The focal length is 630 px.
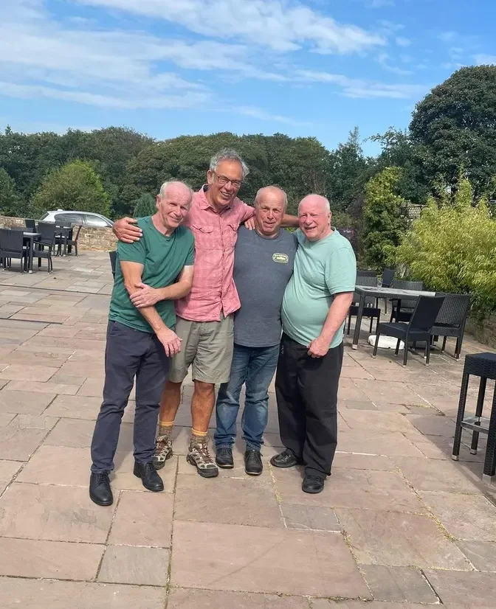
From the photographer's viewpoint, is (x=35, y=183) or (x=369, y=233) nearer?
(x=369, y=233)

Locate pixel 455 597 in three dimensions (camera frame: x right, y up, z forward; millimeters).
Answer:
(775, -1094, 2365)

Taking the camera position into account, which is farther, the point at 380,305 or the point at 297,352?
the point at 380,305

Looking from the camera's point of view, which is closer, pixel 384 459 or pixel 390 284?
pixel 384 459

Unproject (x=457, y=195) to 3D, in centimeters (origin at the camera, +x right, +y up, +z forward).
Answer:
(390, 204, 1181)

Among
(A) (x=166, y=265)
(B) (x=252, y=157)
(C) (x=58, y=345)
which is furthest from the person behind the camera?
(B) (x=252, y=157)

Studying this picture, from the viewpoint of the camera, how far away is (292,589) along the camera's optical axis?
2330 mm

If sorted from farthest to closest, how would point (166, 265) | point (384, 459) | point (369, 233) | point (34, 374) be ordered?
point (369, 233)
point (34, 374)
point (384, 459)
point (166, 265)

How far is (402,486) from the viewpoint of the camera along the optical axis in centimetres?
343

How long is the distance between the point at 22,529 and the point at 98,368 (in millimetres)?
2837

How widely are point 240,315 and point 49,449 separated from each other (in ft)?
4.24

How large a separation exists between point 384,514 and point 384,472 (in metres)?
0.57

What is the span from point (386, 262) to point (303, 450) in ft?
38.8

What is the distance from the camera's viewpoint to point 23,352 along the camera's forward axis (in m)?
5.67

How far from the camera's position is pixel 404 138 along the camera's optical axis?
27000mm

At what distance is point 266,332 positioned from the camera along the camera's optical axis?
3.28 metres

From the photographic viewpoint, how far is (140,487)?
309 cm

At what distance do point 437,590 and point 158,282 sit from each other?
1727mm

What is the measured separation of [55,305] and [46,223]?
195 inches

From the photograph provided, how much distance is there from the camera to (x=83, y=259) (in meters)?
16.3

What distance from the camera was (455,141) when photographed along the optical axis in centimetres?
2583

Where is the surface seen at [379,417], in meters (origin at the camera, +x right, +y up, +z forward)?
(0.96, -0.83, 4.67)

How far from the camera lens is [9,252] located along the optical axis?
448 inches
